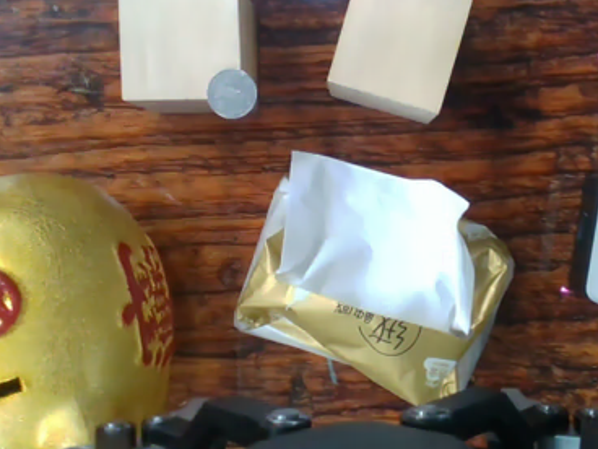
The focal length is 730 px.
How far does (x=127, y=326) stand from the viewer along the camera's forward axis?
34.0cm

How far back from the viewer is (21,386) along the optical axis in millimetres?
318

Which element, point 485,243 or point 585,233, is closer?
point 485,243

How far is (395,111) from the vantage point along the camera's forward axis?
1.306 feet

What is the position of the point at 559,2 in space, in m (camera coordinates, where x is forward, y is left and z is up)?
(0.406, -0.149, 0.127)

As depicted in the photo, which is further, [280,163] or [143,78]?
[280,163]

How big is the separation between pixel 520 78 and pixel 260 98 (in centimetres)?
15.0

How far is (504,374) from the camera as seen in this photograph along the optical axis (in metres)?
0.417

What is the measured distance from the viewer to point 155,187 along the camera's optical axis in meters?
0.429

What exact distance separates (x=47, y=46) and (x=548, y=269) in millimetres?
312

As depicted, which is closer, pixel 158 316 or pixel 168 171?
pixel 158 316

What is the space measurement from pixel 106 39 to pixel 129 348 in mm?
185

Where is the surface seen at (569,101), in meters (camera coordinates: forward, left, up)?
(0.408, -0.155, 0.070)

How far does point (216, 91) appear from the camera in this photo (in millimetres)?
362

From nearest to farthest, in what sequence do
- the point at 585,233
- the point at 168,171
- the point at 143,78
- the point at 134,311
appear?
the point at 134,311 → the point at 143,78 → the point at 585,233 → the point at 168,171

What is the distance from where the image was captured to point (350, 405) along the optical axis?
0.425 metres

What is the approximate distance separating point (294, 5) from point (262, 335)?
0.188 metres

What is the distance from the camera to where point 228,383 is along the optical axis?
43.0cm

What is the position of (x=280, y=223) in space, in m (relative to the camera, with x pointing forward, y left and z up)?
(0.381, 0.010, 0.000)

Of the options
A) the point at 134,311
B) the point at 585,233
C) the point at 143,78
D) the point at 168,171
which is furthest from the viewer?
the point at 168,171

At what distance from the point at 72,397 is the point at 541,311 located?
25.2cm

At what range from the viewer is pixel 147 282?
0.358 meters

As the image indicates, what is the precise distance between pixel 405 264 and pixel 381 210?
0.034 meters
